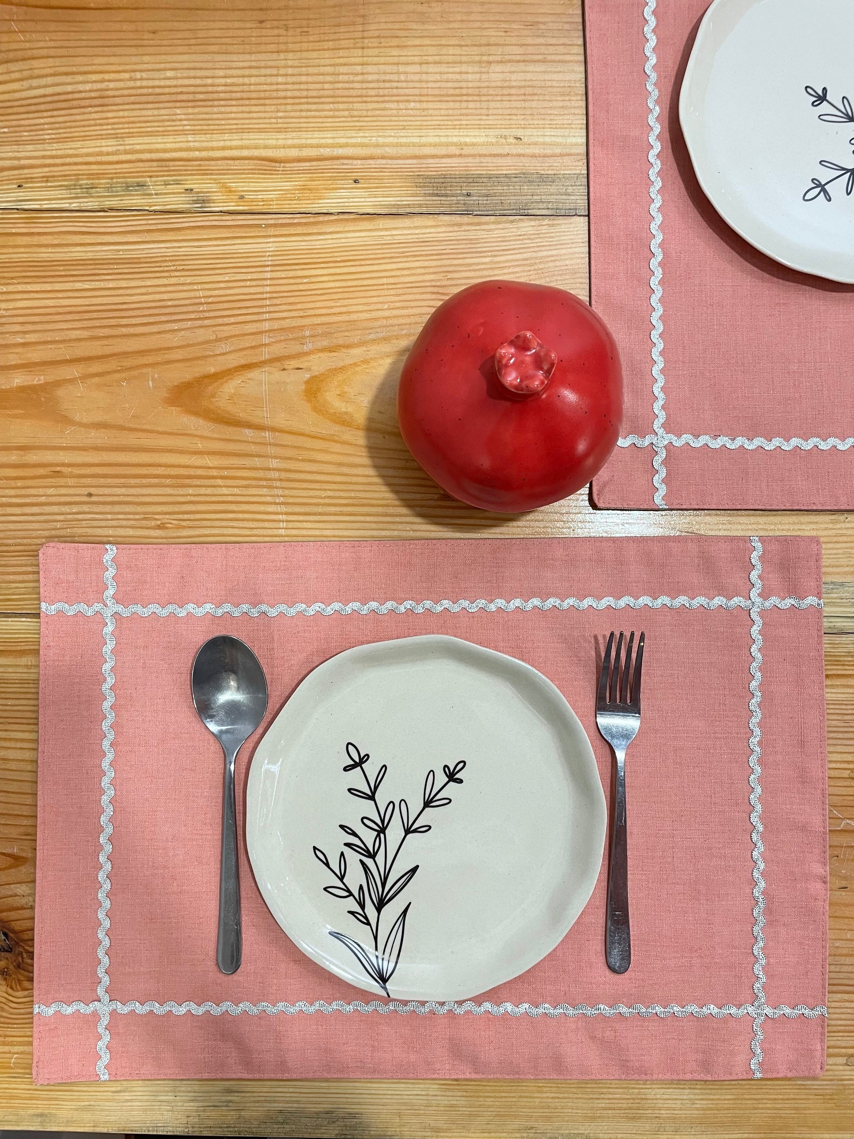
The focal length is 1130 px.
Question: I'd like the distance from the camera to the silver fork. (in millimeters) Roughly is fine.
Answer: 644

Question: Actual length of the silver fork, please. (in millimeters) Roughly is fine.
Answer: 191

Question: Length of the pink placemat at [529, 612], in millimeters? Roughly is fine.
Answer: 450

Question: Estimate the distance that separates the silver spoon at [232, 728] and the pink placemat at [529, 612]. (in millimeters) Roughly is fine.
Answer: 182

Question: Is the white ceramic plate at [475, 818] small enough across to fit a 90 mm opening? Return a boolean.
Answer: false

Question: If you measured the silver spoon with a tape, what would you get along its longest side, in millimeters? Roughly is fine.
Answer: 191

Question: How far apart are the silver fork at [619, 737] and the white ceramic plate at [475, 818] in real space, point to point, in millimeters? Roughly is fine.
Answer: 95

